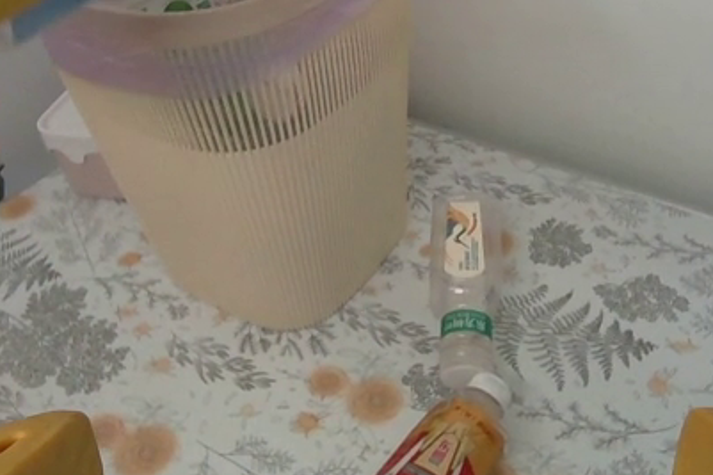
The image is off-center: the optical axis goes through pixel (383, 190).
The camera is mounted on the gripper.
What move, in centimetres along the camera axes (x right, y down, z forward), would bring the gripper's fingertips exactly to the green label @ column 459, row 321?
(5.6, 6.4, 43.7)
